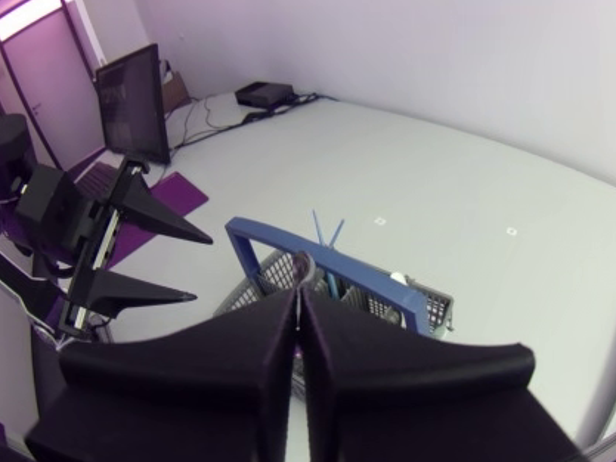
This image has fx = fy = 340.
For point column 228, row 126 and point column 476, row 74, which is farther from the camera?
point column 228, row 126
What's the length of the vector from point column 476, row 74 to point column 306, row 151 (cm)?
roughly 46.1 centimeters
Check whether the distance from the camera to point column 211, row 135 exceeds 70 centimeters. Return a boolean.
true
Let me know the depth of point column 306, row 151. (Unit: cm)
roughly 83.6 centimeters
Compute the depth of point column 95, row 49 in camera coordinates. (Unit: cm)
roughly 125.6 centimeters
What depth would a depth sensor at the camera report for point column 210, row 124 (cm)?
roughly 116.4 centimeters
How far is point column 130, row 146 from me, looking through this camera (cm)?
roughly 109.7 centimeters
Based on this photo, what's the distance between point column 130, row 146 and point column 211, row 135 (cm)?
roughly 33.4 centimeters
